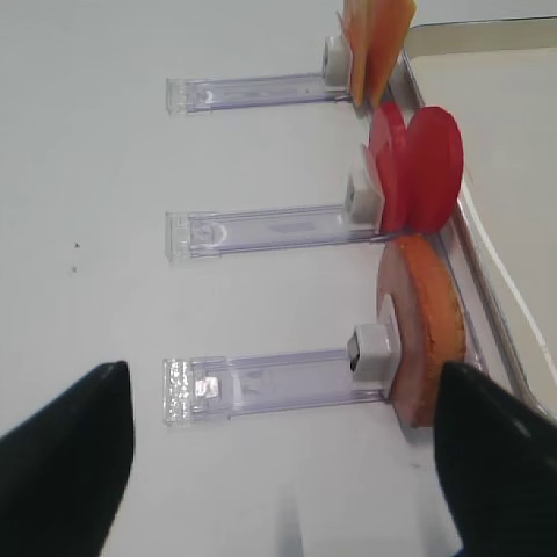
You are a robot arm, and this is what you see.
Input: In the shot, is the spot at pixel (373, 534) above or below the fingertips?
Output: In the shot, the spot at pixel (373, 534) is below the fingertips.
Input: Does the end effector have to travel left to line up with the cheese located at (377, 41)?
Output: nope
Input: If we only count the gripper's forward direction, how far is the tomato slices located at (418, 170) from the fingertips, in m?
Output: 0.241m forward.
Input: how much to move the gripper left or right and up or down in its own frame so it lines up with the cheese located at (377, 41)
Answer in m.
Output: Move 0.075m right and 0.062m up.
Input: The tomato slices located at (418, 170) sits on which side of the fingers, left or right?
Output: Right for the tomato slices located at (418, 170).
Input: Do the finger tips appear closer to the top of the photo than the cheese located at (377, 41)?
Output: Nope.
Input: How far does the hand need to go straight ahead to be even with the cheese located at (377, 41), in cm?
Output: The cheese located at (377, 41) is 34.8cm ahead.
